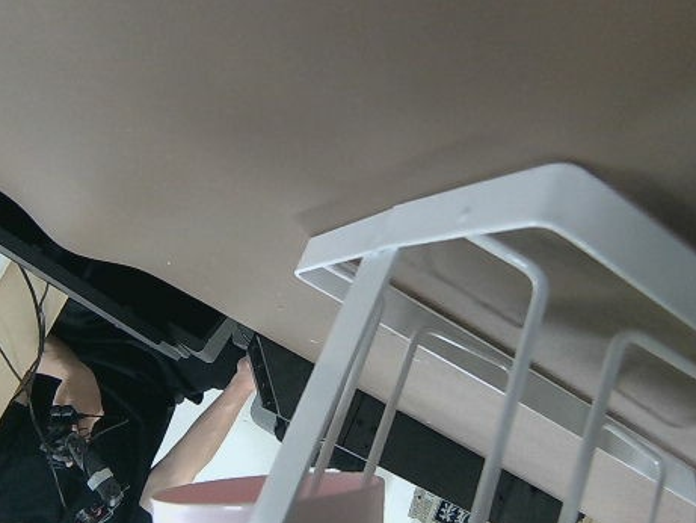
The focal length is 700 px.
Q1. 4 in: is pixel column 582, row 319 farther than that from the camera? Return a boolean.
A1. True

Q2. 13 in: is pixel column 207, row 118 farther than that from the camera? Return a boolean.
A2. False

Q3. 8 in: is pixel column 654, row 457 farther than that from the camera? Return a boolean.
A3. True

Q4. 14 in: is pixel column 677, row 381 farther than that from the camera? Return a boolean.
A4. False

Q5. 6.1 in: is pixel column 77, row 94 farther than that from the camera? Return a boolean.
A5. True

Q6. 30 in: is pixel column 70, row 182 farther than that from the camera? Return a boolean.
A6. False

